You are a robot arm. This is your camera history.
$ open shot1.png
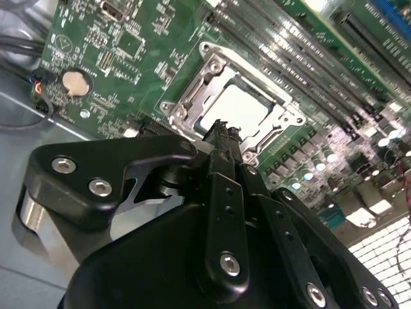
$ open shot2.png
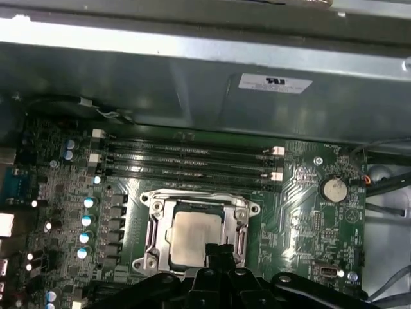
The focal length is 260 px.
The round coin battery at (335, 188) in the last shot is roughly 2.3 centimetres across.
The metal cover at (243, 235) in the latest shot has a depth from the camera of 21.0 centimetres.
